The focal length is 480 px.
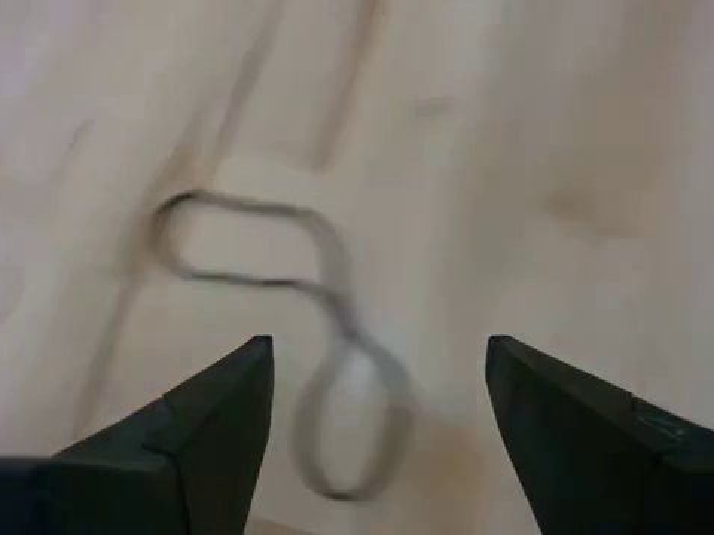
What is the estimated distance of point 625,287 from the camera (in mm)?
202

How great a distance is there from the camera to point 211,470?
0.068m

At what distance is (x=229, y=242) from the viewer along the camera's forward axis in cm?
18.5

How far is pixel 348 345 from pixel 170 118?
11.7 centimetres

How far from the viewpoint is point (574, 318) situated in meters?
0.195

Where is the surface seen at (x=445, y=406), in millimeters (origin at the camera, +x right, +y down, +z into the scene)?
(33, 52, 180)

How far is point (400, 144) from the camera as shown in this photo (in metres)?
0.205

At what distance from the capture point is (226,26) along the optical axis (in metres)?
0.209

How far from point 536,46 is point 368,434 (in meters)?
0.189

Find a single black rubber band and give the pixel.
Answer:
(345, 321)

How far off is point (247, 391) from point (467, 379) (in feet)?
0.393

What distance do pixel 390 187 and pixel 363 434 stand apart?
9.7cm

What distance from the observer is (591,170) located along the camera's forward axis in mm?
213

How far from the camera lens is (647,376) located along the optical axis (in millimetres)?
193

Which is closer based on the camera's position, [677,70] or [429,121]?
[429,121]

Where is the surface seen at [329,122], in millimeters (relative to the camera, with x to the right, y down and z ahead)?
(-12, -61, 203)

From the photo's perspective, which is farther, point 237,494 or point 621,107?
point 621,107

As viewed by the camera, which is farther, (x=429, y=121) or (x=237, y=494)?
(x=429, y=121)
